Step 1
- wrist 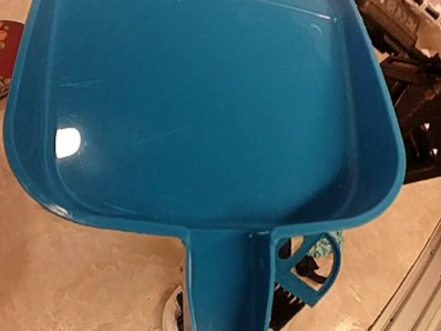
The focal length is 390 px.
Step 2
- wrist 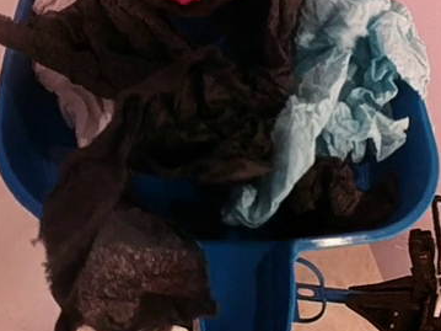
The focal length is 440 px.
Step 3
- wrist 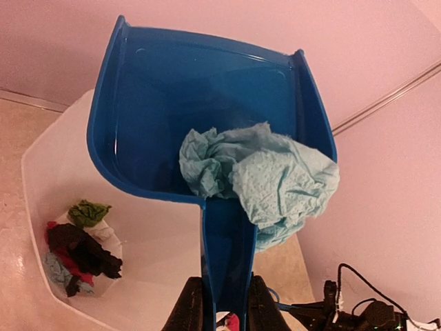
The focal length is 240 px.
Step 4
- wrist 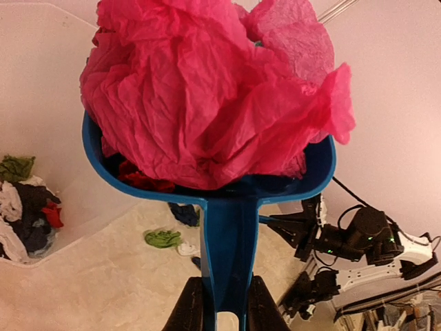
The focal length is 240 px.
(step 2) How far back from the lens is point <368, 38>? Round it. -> roughly 10 cm
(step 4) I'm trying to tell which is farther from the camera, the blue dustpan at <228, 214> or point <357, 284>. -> point <357, 284>
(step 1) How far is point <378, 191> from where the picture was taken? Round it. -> roughly 11 cm
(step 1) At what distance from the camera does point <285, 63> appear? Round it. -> roughly 14 cm
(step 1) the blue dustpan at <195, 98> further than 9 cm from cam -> yep
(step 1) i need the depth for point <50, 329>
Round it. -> roughly 31 cm
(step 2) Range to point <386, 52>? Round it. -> roughly 10 cm
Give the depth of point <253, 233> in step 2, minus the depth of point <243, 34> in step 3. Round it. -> -33 cm
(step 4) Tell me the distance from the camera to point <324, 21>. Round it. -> roughly 72 cm
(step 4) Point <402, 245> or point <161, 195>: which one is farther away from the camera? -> point <402, 245>
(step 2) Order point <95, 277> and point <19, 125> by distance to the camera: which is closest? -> point <95, 277>
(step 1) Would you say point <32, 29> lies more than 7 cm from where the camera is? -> yep
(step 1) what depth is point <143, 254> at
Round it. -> roughly 37 cm
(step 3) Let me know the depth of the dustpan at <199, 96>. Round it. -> roughly 13 cm
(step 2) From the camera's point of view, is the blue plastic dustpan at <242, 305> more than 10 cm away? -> nope
